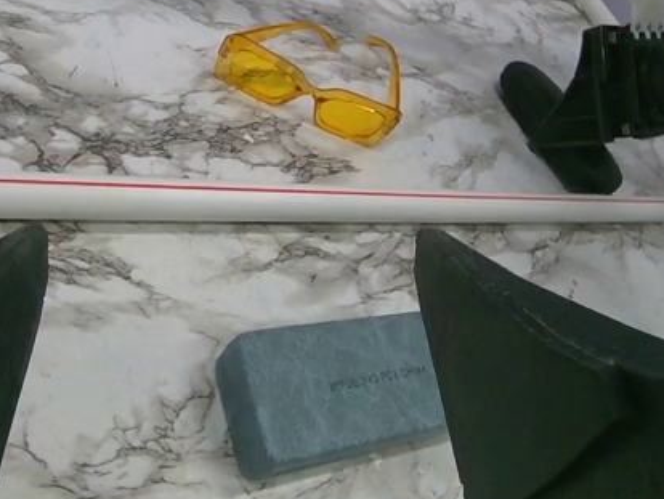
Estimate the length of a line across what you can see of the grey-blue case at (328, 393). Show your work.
Real size ≈ 6.9 cm
Edges: (312, 323), (344, 461)
Size in the image = √((344 − 312)² + (461 − 323)²) = 142 px
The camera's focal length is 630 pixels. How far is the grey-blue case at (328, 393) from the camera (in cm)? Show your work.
Distance = focal length × real size ÷ size in the image = 630 × 6.9 ÷ 142 = 30.6 cm
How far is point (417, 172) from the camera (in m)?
0.514
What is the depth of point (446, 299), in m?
0.123
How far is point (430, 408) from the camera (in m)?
0.338
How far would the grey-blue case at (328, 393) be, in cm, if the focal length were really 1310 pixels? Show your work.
Distance = focal length × real size ÷ size in the image = 1310 × 6.9 ÷ 142 = 63.7 cm
